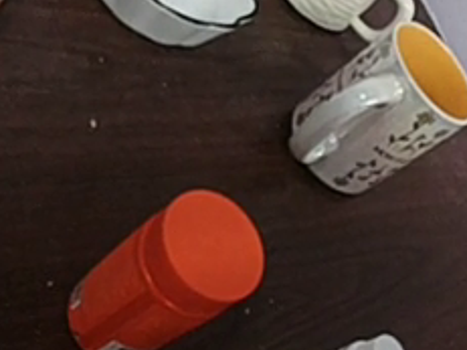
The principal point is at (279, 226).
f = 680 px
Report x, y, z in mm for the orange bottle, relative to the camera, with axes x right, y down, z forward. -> (-38, 16, 275)
